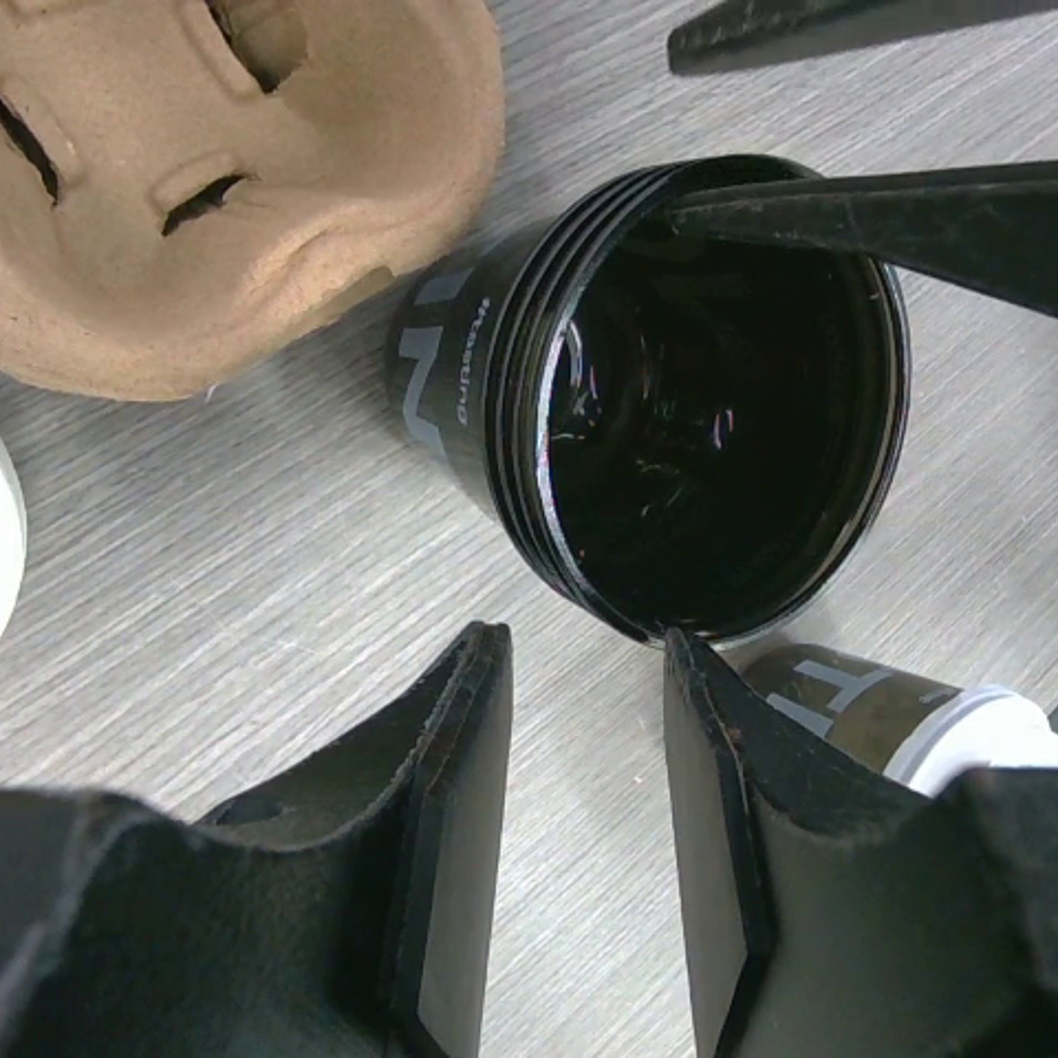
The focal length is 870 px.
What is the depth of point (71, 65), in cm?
15.5
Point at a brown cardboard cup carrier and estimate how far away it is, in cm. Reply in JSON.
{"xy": [148, 188], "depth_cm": 16.4}
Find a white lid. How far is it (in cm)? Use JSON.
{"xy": [990, 726], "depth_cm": 25.9}
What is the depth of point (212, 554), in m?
0.218
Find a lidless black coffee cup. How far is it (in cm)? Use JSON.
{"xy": [673, 408], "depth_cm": 21.0}
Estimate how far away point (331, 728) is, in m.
0.247
